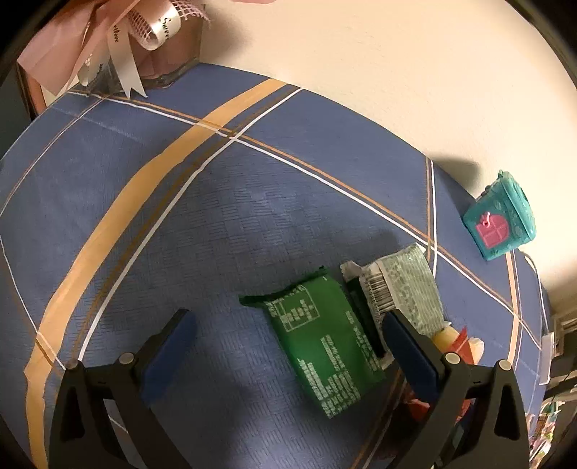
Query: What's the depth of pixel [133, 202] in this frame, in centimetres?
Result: around 13 cm
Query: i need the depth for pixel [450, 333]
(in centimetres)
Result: around 11 cm
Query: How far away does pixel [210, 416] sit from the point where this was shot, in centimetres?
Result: around 9 cm
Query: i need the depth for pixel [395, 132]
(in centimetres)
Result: around 24 cm
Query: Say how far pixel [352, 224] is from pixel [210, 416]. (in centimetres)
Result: around 16 cm
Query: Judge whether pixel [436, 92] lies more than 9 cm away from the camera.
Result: yes
